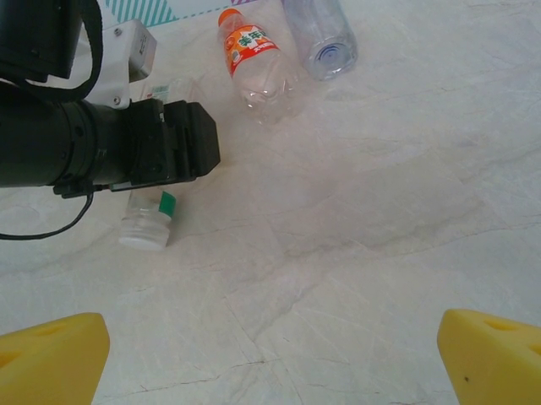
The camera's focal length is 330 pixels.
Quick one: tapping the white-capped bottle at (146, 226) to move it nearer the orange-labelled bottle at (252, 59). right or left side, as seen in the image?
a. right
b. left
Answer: b.
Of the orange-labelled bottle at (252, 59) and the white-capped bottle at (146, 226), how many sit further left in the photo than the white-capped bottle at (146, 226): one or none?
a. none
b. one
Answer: a.
